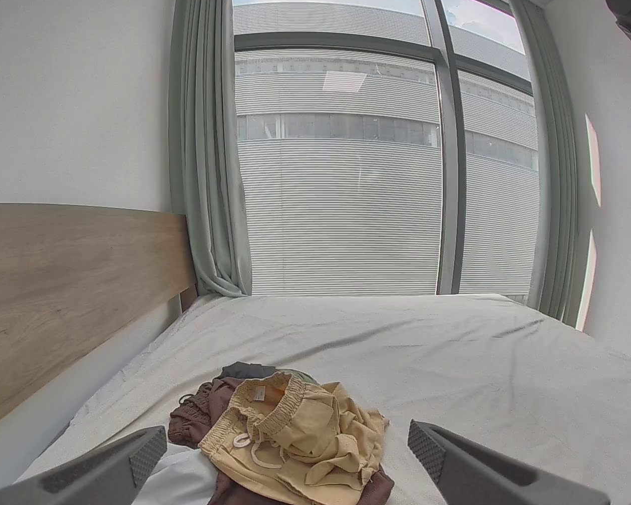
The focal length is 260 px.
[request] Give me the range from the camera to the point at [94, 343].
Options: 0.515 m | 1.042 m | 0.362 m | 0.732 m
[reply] 0.515 m
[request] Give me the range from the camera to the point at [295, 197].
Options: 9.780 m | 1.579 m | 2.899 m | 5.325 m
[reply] 1.579 m
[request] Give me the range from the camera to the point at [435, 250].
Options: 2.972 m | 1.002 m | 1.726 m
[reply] 1.726 m
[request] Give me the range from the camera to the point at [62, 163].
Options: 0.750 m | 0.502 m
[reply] 0.502 m
